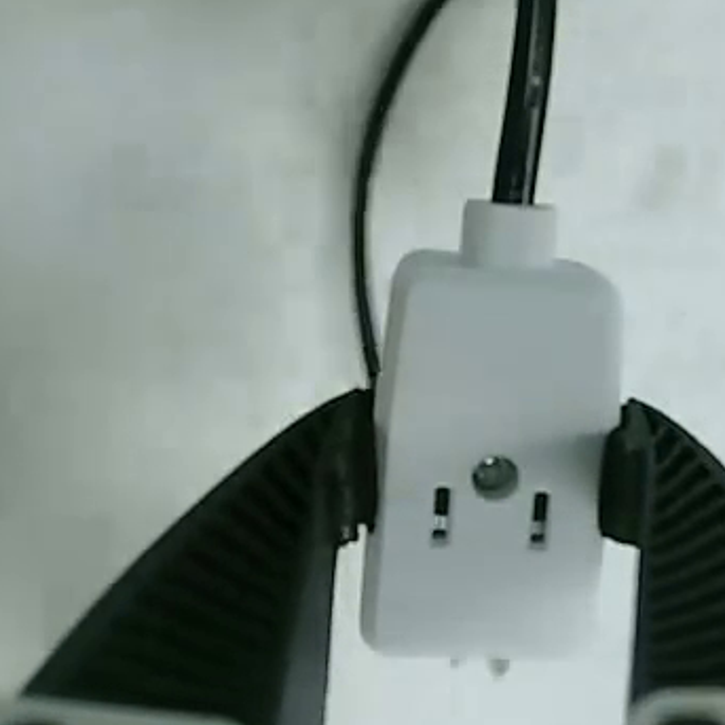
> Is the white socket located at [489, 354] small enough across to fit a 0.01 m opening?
Nope
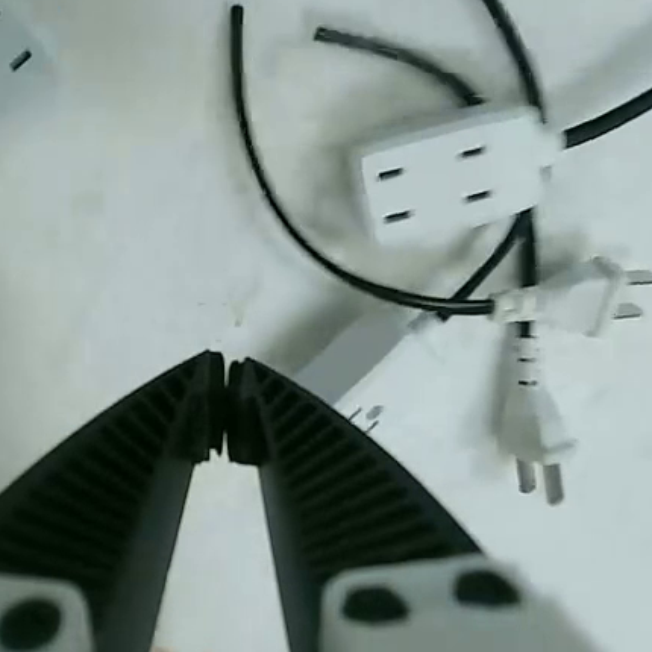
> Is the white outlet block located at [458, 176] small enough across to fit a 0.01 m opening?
Nope
